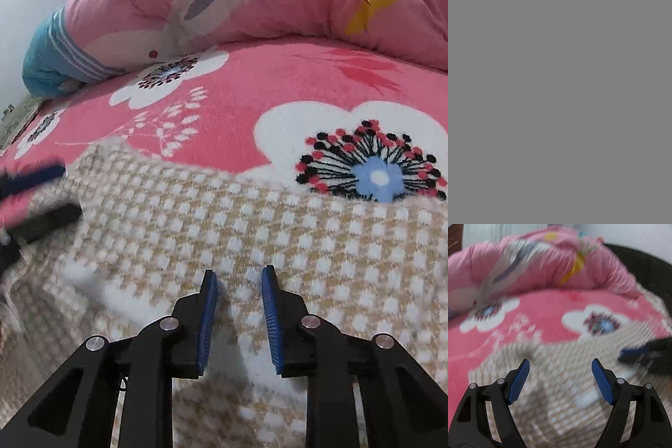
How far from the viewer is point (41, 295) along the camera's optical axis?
160 mm

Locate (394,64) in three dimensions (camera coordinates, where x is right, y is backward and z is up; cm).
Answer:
(23.6, -22.9, 22.4)

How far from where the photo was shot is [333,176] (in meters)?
0.176

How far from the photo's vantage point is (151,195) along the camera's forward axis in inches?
6.11

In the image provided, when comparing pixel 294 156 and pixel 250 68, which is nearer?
pixel 294 156

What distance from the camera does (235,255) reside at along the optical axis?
0.119 m

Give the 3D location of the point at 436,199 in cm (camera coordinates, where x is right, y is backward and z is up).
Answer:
(16.2, -13.6, 1.8)

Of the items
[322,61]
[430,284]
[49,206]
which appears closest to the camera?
[430,284]

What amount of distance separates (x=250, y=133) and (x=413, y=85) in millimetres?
225

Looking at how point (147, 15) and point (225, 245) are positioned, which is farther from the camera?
point (147, 15)

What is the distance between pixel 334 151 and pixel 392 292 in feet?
0.445

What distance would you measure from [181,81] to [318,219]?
0.344m

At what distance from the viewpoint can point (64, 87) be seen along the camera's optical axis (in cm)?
57.6

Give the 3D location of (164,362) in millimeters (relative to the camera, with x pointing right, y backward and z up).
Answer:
(-18, -64, -41)

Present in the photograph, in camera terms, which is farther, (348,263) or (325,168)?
(325,168)

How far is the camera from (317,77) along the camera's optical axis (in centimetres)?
24.7

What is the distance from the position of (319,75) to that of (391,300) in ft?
0.902

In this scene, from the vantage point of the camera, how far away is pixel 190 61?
0.392 meters

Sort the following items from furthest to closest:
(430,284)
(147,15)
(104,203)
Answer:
(147,15), (104,203), (430,284)

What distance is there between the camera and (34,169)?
0.518 feet

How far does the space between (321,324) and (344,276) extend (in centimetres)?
3.6

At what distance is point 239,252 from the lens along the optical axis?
0.391 ft

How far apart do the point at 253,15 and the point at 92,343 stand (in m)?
0.459
